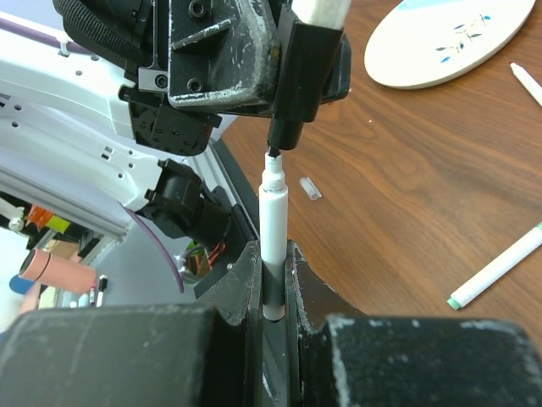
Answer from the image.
The estimated distance from the black pen cap at (x=301, y=68) to the white pen at (x=273, y=216) is five centimetres.
The black pen cap at (x=301, y=68) is at a depth of eight centimetres.
The camera is separated from the spot at (x=114, y=220) by seventy-five centimetres.
Ranking the white pen at (x=273, y=216) and the spot at (x=347, y=138) by depth, the farther comes out as the spot at (x=347, y=138).
The estimated depth of the spot at (x=260, y=140) from the camera is sixty-one centimetres.
The spot at (x=273, y=80) lies at roughly eight centimetres from the camera.
Between the spot at (x=294, y=119) and the spot at (x=329, y=262), the nearer to the camera turns out to be the spot at (x=294, y=119).
